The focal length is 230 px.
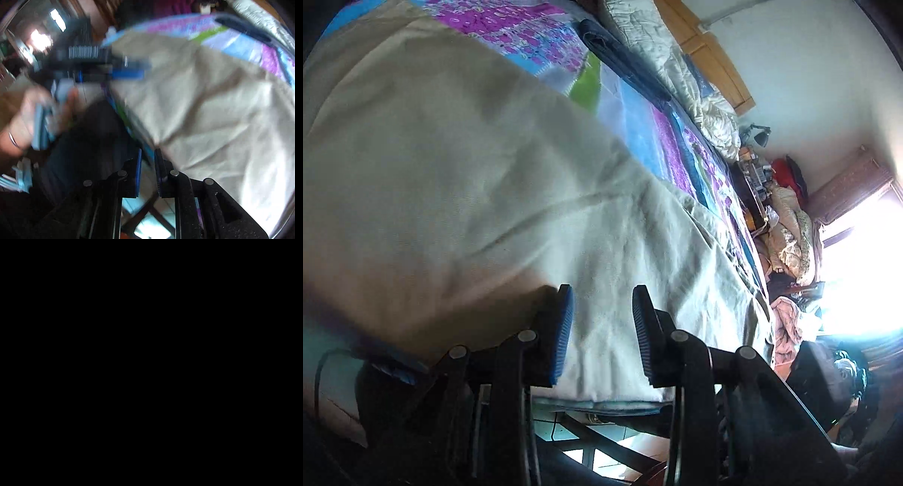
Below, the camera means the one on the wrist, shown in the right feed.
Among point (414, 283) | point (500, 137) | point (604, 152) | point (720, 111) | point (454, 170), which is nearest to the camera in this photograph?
point (414, 283)

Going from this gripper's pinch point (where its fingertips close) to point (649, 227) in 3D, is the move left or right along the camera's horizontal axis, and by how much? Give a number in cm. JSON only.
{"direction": "right", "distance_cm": 4.3}

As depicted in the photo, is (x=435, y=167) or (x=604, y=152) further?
(x=604, y=152)

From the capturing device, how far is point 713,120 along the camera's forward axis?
46.13 inches

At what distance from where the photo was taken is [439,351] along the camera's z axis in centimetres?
6.9

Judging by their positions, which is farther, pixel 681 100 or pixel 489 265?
pixel 681 100

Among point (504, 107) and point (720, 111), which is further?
point (720, 111)

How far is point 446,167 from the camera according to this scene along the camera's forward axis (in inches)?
3.70

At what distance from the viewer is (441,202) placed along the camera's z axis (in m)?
0.090

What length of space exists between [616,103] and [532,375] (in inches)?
14.56

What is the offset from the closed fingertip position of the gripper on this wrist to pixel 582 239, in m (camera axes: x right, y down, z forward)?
(-0.011, -0.034, 0.017)

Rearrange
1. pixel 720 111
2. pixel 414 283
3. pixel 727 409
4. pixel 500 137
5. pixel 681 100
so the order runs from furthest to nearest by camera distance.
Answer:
pixel 720 111 > pixel 681 100 > pixel 500 137 > pixel 414 283 > pixel 727 409

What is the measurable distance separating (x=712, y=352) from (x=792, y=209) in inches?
87.47

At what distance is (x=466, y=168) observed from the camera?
0.103 m

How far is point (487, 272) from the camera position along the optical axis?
0.319 ft

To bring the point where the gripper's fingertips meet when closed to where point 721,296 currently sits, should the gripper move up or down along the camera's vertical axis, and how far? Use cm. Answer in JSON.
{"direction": "down", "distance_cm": 4.2}

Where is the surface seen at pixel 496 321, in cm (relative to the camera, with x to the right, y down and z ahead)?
(-4.7, 3.8, 9.2)

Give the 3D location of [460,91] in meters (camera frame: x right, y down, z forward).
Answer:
(-0.093, -0.097, 0.107)

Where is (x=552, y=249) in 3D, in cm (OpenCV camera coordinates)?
(-2.7, 0.6, 12.8)

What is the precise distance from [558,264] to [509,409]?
8.8 cm

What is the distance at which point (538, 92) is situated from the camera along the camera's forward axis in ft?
0.511

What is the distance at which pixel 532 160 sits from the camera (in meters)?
0.135

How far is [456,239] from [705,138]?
1405 millimetres

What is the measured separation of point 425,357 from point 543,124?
0.162 metres

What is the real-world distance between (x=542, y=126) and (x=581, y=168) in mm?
44

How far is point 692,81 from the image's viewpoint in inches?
40.05

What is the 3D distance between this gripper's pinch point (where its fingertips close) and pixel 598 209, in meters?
0.066
